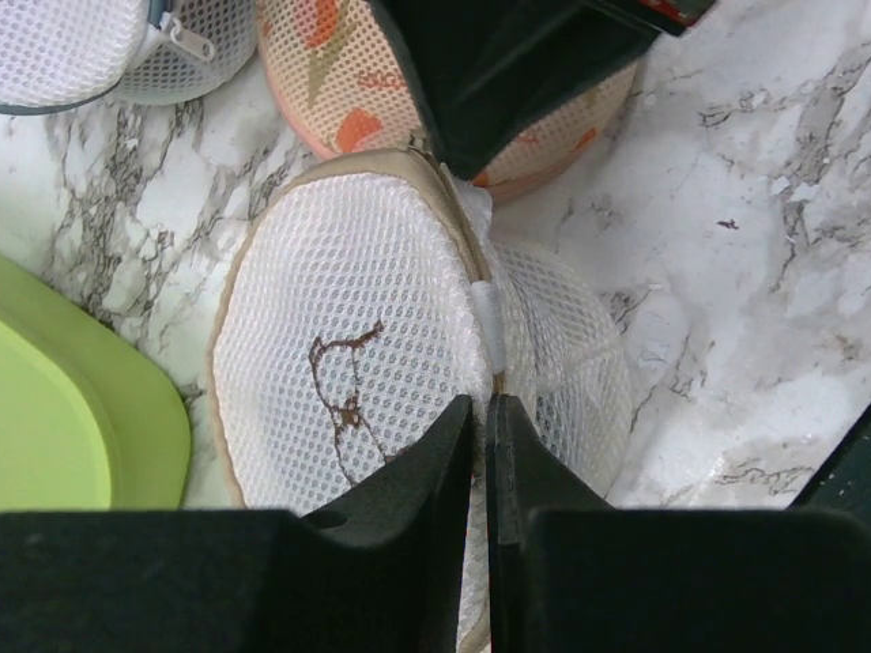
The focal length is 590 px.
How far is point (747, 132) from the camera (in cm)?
25.4
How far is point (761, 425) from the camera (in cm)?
26.6
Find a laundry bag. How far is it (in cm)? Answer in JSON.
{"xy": [392, 312], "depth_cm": 17.3}
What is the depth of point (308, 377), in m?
0.19
